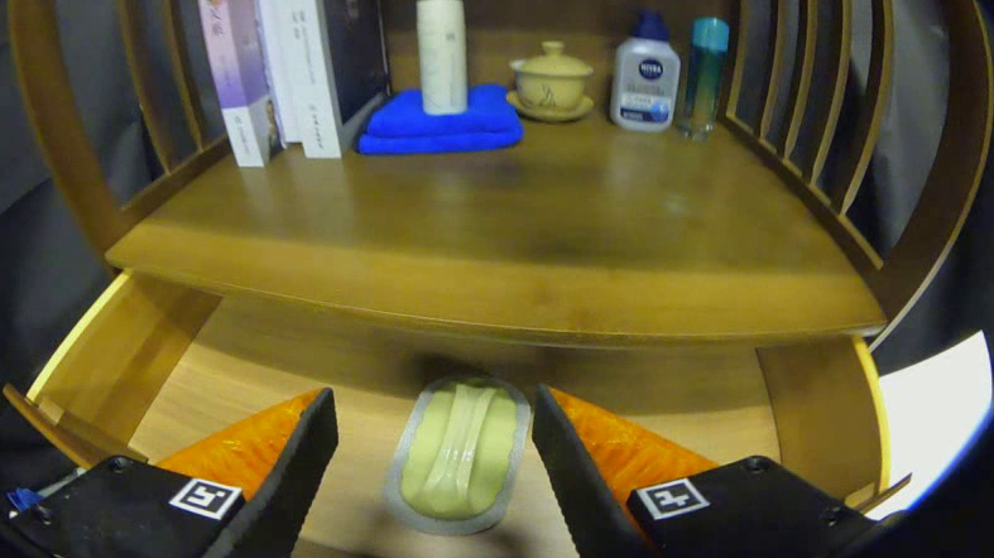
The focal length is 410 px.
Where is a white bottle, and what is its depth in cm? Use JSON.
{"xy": [644, 57], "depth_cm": 31.4}
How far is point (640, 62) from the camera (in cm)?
31.8
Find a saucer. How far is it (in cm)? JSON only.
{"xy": [582, 107], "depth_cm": 37.9}
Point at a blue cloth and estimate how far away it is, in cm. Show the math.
Location: (403, 130)
Edges: (368, 123), (516, 116)
Size in the image = sqrt((516 - 368)^2 + (123 - 116)^2) = 148 px
Physical size ≈ 12.7 cm
Depth = focal length * physical size / size in the image = 410 * 12.7 / 148 = 35.2 cm
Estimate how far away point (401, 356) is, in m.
0.292
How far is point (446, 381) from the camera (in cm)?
25.9
